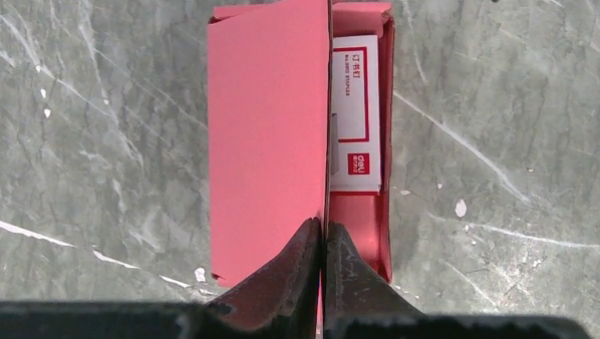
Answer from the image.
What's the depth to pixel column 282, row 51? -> 15.6cm from the camera.
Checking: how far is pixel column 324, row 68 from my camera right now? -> It's 14.4cm away.
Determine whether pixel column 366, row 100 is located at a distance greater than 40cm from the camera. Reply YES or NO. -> NO
